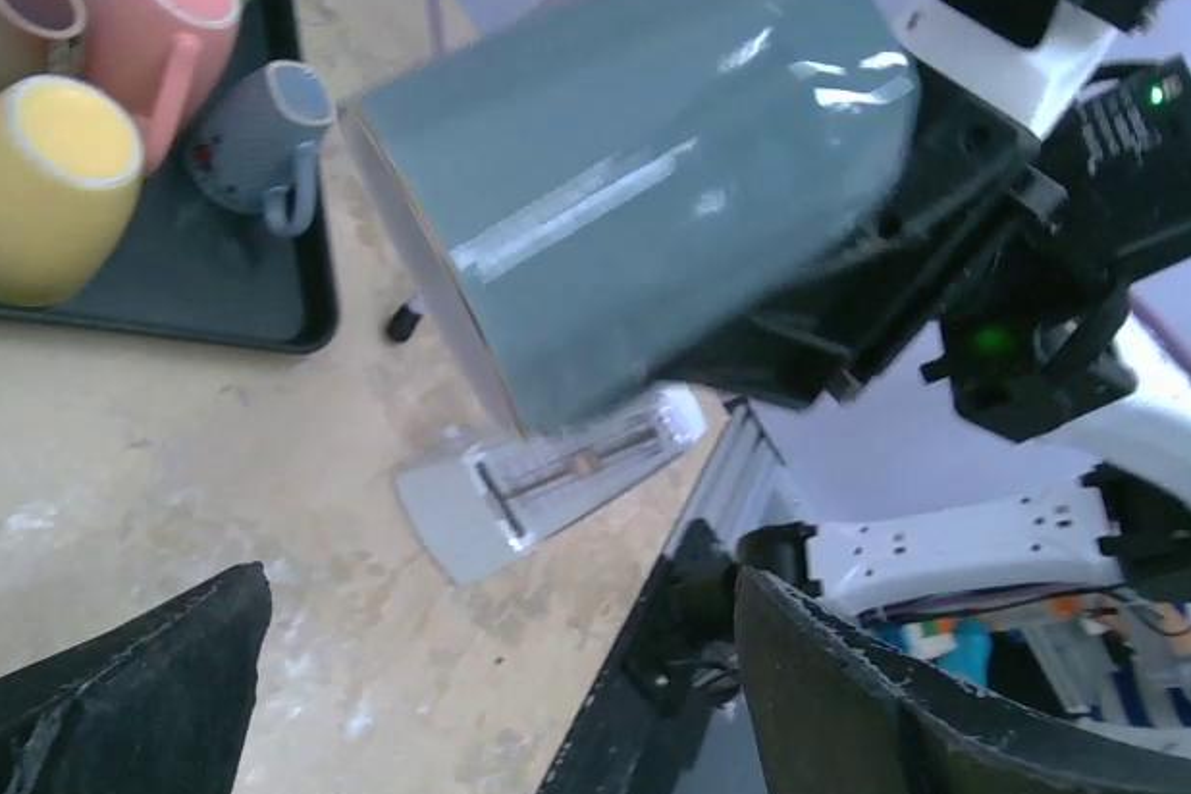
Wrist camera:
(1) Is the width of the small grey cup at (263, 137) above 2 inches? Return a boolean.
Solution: True
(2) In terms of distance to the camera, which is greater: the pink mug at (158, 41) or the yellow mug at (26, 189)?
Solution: The pink mug.
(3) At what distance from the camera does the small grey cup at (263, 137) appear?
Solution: 493 millimeters.
